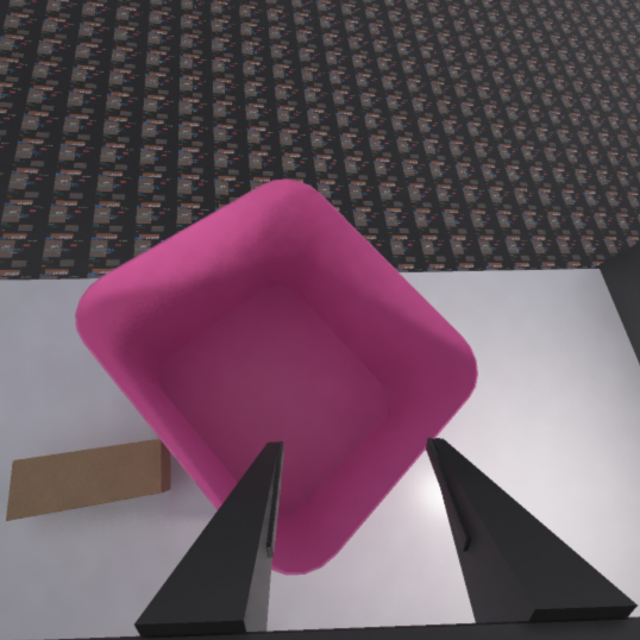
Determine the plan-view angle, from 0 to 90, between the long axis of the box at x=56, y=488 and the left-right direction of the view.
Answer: 9°
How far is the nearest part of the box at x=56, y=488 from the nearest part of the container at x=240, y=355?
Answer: 40 mm
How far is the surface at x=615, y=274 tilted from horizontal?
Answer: 90°
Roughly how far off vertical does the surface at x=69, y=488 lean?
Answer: 90°
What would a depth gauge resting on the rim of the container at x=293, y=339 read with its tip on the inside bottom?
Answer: 316 mm
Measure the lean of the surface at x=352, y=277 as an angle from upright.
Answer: 0°
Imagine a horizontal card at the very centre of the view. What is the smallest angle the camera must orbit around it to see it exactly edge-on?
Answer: 66°
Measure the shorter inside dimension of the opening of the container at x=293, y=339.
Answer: 339 mm
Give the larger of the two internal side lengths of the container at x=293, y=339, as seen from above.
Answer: 384 mm
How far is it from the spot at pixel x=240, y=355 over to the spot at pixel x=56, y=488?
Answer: 353 mm
